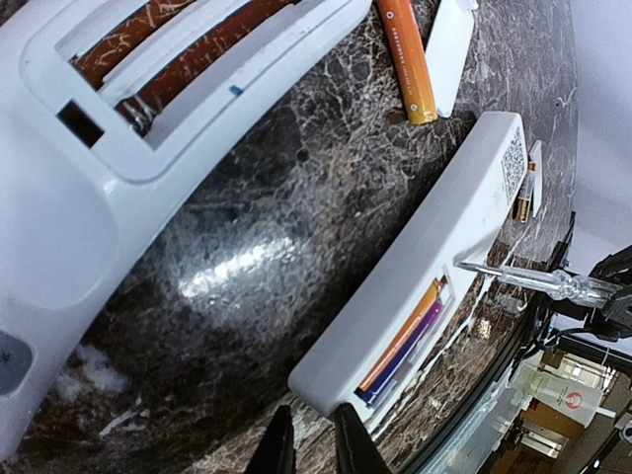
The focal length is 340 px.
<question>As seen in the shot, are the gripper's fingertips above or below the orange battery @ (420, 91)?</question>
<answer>Below</answer>
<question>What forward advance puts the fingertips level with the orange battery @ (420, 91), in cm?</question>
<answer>Around 4.4 cm</answer>
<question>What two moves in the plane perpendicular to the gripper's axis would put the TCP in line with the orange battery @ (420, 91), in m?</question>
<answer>0.033 m right / 0.090 m up</answer>
